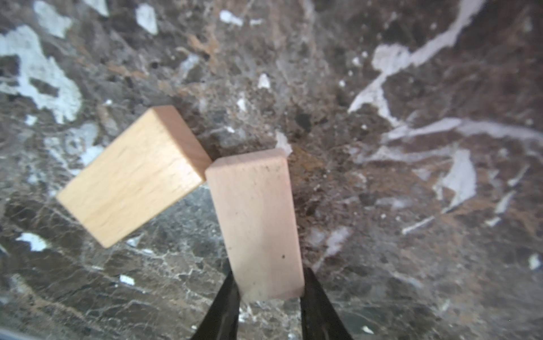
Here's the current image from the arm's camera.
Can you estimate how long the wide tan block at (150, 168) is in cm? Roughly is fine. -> Probably 6cm.
